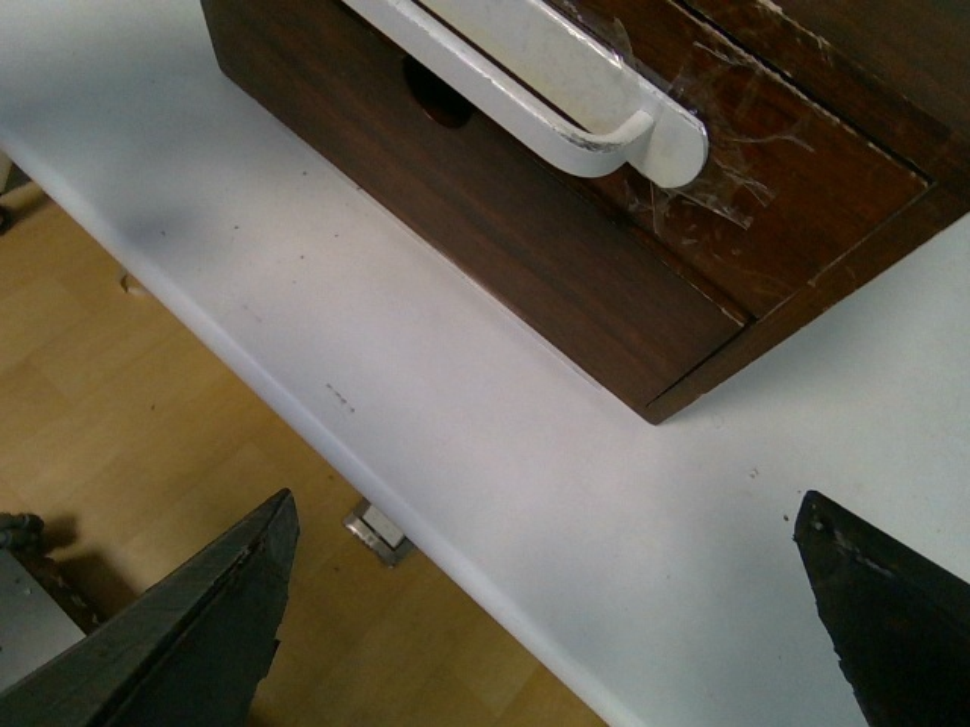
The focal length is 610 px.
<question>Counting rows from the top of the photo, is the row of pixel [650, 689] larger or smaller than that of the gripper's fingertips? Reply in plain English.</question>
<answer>The row number is larger for pixel [650, 689].</answer>
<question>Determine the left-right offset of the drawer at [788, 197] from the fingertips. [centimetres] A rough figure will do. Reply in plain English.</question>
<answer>The lateral move that lines the hand up with the drawer at [788, 197] is 9cm to the right.</answer>
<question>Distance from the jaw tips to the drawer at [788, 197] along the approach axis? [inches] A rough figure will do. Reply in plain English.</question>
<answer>The forward offset of the drawer at [788, 197] from the gripper's fingertips along the approach axis is 5in.</answer>
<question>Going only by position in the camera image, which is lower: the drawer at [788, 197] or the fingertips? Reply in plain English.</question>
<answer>In the camera image, the fingertips appear lower than the drawer at [788, 197].</answer>
